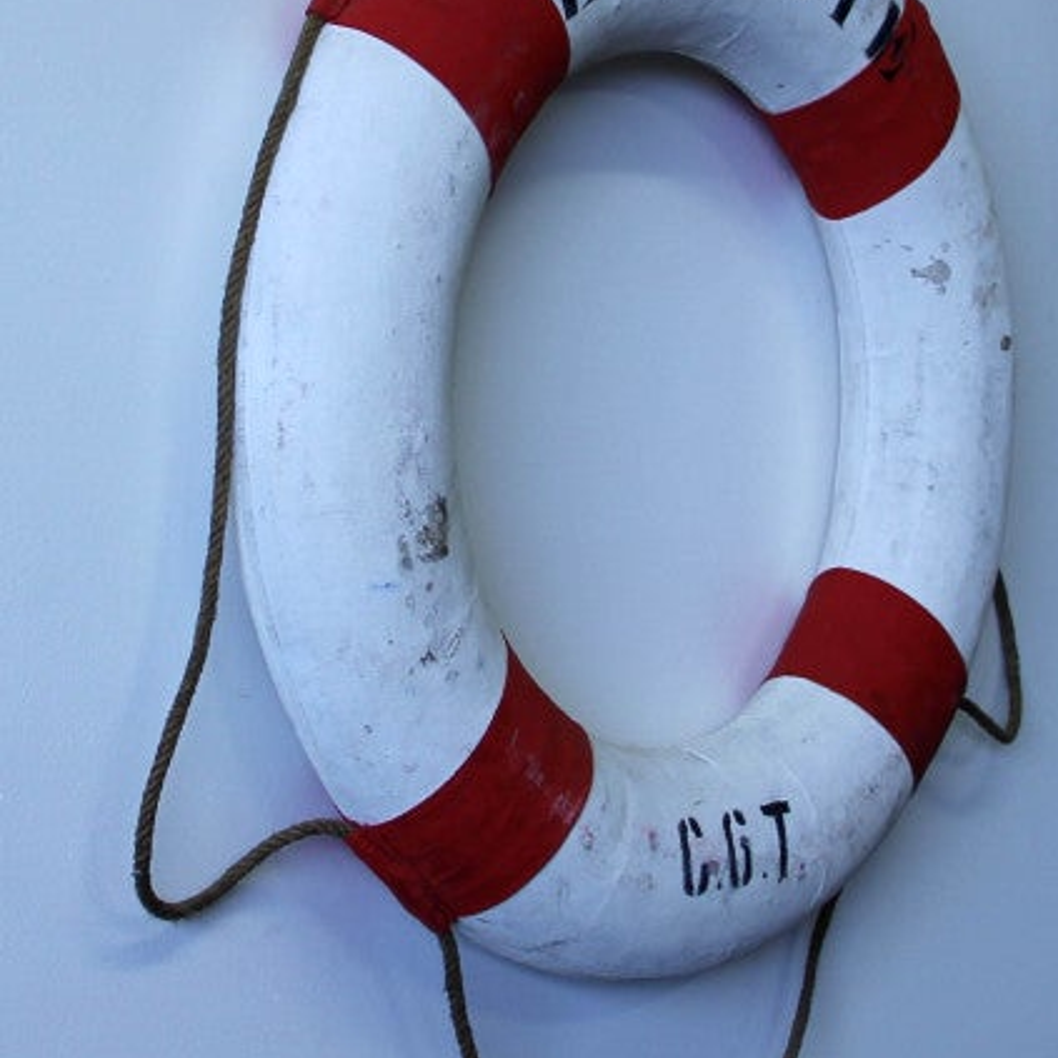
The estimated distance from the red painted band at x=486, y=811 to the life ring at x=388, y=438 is 0.25m.
